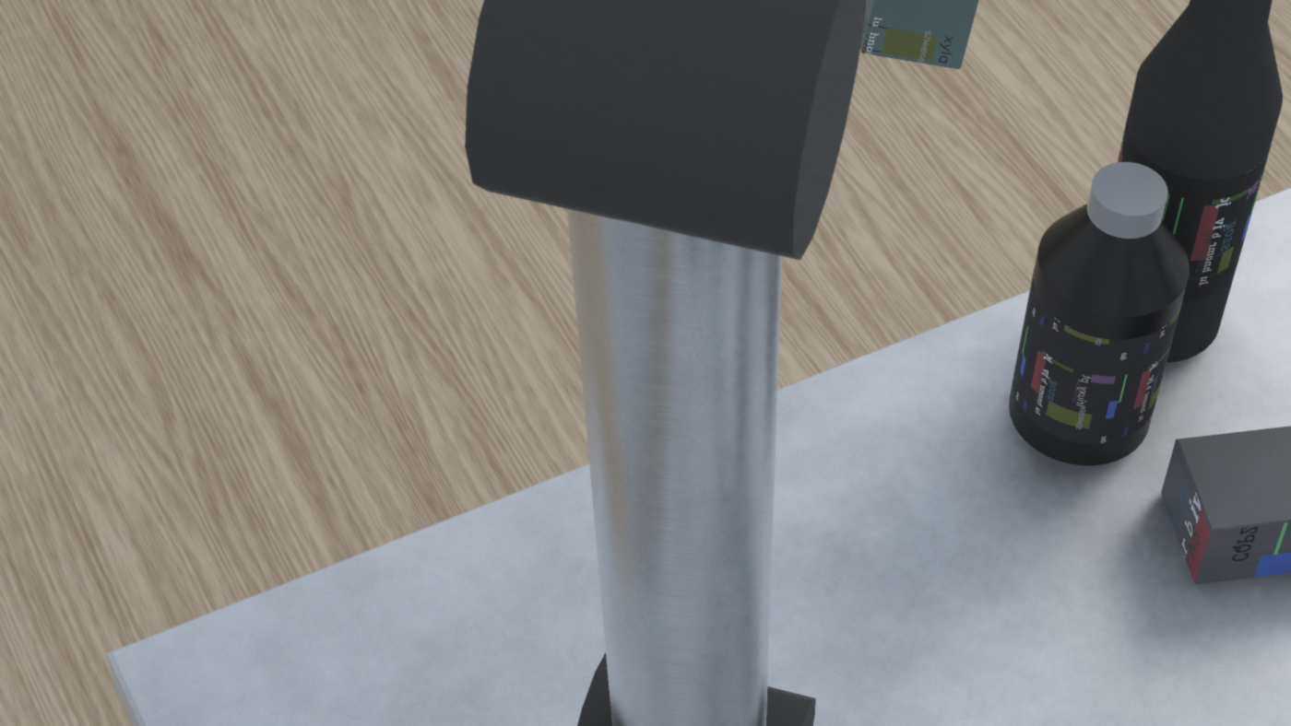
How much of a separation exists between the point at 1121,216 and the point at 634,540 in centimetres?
38.3

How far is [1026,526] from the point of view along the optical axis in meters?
1.069

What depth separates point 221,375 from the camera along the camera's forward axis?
7.151 ft

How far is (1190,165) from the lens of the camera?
103.8cm

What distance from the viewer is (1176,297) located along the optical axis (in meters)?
1.025

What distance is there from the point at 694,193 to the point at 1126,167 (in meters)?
0.521

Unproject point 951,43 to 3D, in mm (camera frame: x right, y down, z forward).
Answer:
(108, -113, 898)

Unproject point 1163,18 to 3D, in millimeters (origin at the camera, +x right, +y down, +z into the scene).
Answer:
(509, -338, 2498)

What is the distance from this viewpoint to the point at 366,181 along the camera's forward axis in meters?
2.334

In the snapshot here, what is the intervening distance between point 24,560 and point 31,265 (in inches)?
12.87

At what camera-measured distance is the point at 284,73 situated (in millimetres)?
2428

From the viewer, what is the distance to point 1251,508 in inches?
40.54

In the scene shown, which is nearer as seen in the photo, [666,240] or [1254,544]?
[666,240]

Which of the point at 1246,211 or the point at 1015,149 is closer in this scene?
the point at 1246,211

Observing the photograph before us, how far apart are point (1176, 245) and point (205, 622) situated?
1.385 feet

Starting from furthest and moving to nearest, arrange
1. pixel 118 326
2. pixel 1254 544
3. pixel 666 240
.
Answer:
pixel 118 326 > pixel 1254 544 > pixel 666 240

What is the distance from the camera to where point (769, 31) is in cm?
51.7

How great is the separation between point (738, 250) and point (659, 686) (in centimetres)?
22.1

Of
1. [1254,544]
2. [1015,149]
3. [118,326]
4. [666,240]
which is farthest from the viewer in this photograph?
[1015,149]

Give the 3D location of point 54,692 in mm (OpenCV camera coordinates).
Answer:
(-457, 255, 1967)

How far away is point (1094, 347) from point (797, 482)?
0.140m

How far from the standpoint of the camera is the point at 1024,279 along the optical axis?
2267 mm

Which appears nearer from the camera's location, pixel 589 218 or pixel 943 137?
pixel 589 218
